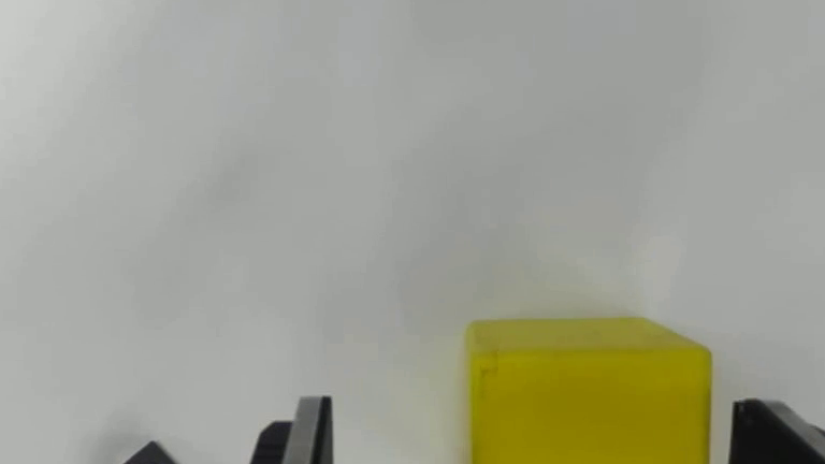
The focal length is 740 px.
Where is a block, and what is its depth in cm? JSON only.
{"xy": [590, 458], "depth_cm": 15.6}
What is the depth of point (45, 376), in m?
0.217
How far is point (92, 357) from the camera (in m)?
0.214
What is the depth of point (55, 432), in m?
0.219
